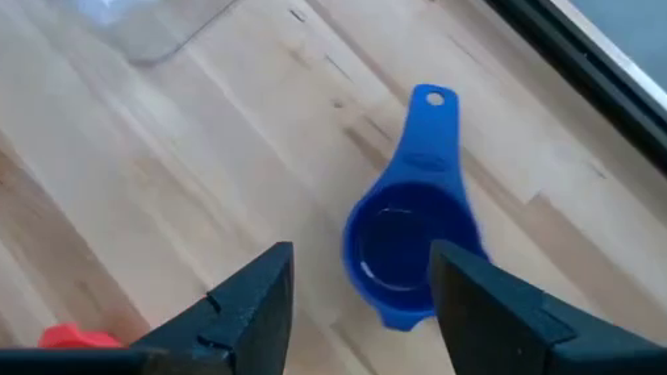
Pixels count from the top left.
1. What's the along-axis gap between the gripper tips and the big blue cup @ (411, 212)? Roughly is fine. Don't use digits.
six inches
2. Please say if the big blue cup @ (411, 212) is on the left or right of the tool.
right
